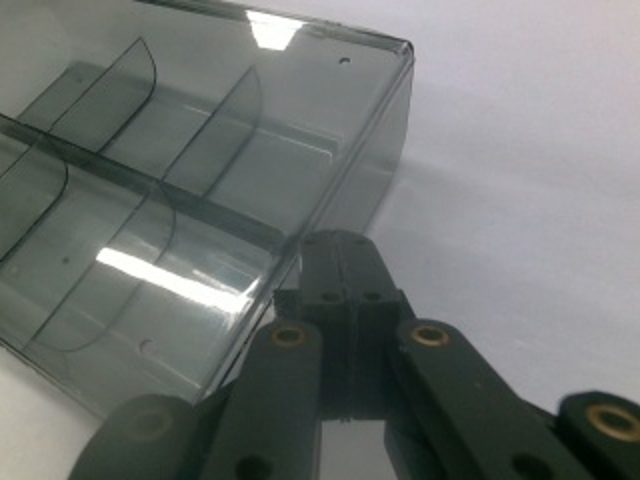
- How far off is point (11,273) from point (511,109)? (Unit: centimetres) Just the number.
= 20.1
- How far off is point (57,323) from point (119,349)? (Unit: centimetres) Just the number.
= 3.5
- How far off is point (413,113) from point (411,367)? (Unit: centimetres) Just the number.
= 13.7
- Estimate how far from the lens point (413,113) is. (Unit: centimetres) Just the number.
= 17.9
